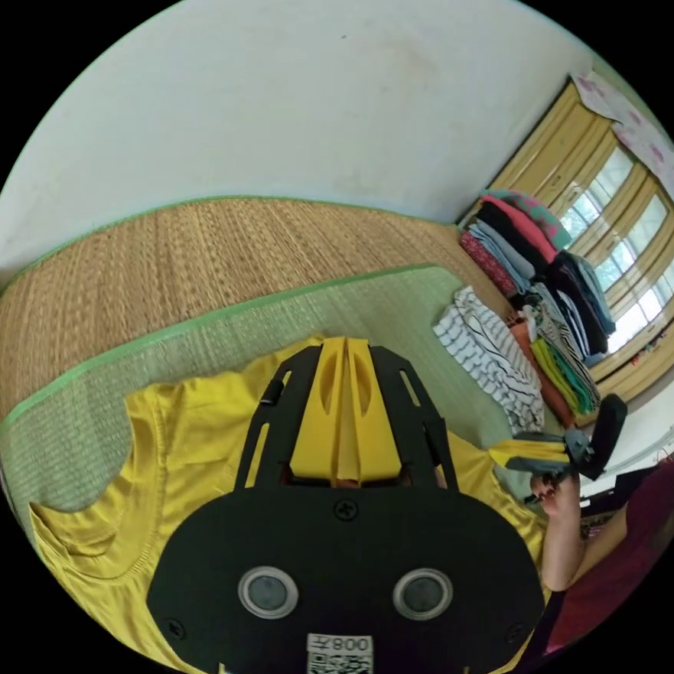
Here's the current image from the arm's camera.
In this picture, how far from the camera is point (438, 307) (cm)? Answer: Estimated at 75.6cm.
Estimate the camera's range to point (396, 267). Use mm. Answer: Estimated at 800mm.
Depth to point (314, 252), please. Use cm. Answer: 63.7cm, roughly.
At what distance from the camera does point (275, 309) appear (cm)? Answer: Estimated at 46.5cm.
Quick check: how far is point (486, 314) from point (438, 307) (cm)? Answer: Somewhere around 27.4cm.
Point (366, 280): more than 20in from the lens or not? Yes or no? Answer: Yes
